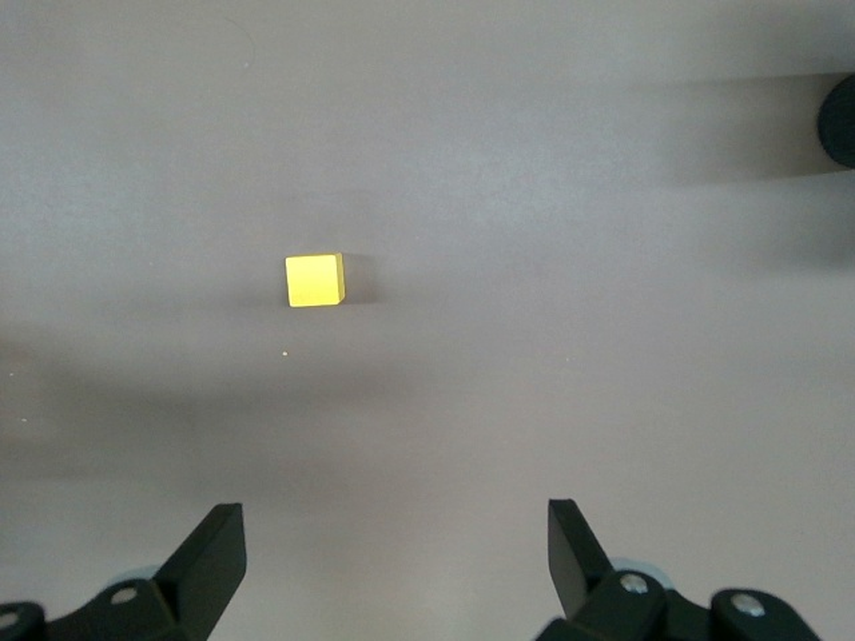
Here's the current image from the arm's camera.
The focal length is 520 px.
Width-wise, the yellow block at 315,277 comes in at 2.1 inches.
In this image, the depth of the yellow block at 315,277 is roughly 19.8 inches.
